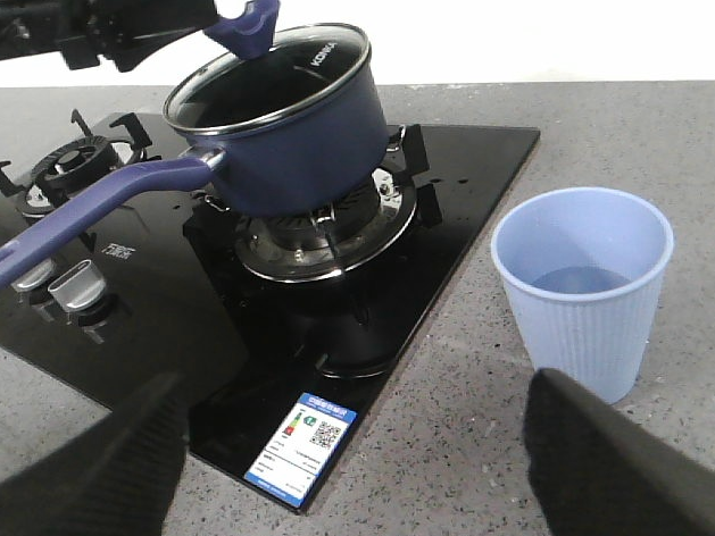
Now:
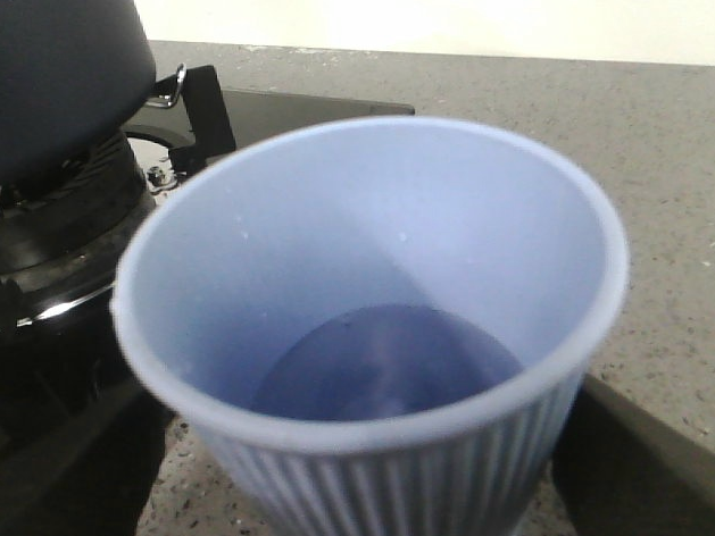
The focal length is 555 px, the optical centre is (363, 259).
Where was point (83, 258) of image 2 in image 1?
[360, 238]
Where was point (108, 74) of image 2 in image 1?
[378, 143]
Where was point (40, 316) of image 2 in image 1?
[348, 268]
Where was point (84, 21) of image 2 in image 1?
[371, 120]
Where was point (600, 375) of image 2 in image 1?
hidden
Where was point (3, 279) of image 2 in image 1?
[330, 250]
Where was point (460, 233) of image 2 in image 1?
[570, 217]
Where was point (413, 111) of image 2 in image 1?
[538, 133]
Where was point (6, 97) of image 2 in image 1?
[343, 163]
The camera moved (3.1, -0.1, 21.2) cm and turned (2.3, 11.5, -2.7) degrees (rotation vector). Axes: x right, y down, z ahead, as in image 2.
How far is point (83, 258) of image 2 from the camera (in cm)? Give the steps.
In image 1: (360, 238)
Lens distortion: small
With the camera's turn undone = (360, 238) rotated by (-2.3, -11.5, 2.7) degrees = (248, 257)
Disparity in x = 248 - 83 = 165 px
Pixels from centre = 248 - 363 = -115 px
Depth = (focal length · move right - pixels from centre · move ahead) / disparity = (555 · 3.1 - (-115) · 21.2) / 165 = (1720.5 - (-2438)) / 165 = 4158.5 / 165 = 25.2 cm
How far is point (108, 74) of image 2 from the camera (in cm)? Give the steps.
In image 1: (378, 143)
Lens distortion: small
With the camera's turn undone = (378, 143) rotated by (-2.3, -11.5, 2.7) degrees = (271, 163)
Disparity in x = 271 - 108 = 163 px
Pixels from centre = 271 - 363 = -92 px
Depth = (focal length · move right - pixels from centre · move ahead) / disparity = (555 · 3.1 - (-92) · 21.2) / 163 = (1720.5 - (-1950.4)) / 163 = 3670.9 / 163 = 22.5 cm
